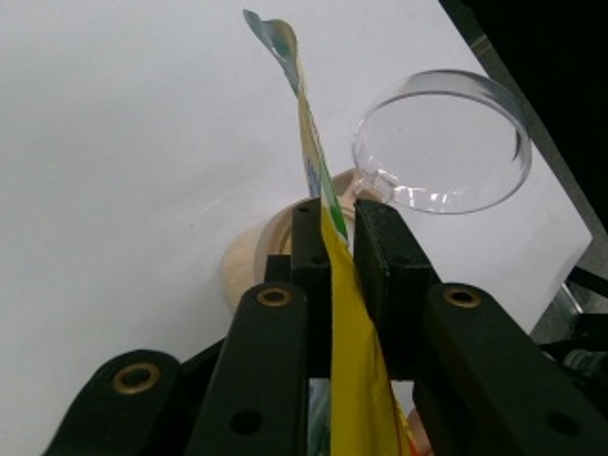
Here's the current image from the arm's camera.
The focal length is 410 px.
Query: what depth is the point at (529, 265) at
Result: 409 mm
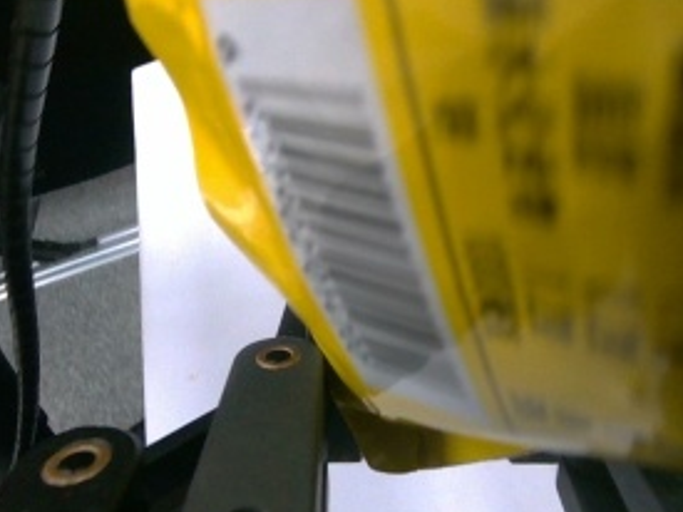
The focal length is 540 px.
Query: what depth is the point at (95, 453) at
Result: 63 mm
